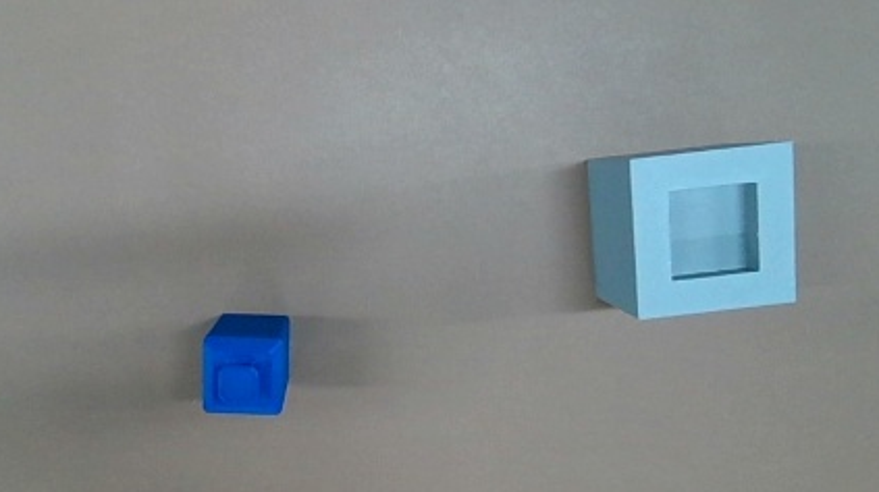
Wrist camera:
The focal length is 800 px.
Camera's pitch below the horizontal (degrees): 81
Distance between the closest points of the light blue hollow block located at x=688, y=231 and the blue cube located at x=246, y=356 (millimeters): 192
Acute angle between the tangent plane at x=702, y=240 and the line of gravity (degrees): 87
